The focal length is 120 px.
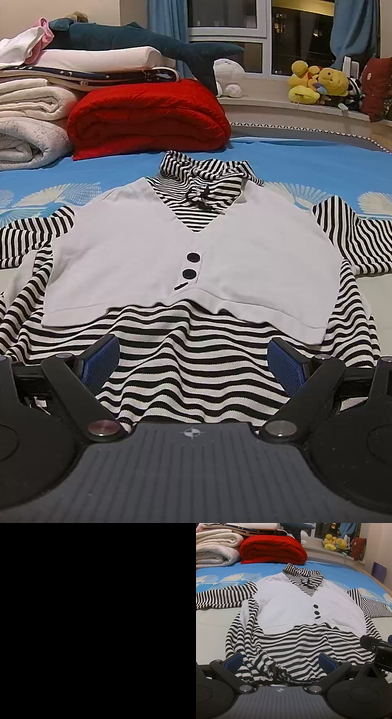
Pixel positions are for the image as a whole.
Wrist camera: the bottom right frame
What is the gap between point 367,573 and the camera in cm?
117.6

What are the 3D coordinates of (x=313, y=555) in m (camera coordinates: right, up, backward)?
(0.268, 0.832, -1.334)

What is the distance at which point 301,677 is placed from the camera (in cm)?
23.4

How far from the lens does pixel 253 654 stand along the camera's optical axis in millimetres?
239

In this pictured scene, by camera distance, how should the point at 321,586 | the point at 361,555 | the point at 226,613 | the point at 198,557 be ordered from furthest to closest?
the point at 361,555, the point at 198,557, the point at 321,586, the point at 226,613

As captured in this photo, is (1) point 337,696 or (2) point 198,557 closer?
(1) point 337,696

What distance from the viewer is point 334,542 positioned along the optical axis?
1316mm

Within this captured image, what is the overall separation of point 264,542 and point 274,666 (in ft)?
3.002

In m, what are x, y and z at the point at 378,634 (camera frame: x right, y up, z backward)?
(0.299, -0.045, -0.341)

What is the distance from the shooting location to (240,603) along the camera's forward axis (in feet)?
1.365

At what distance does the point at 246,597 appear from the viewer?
43.7cm

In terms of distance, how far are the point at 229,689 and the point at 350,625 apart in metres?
0.408

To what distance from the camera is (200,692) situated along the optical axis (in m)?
0.040

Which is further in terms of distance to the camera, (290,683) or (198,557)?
(198,557)

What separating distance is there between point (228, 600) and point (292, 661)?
34.9cm

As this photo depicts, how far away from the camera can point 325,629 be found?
0.335m

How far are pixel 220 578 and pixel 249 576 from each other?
0.195 meters

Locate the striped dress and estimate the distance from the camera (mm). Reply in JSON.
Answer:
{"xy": [297, 646], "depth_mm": 291}
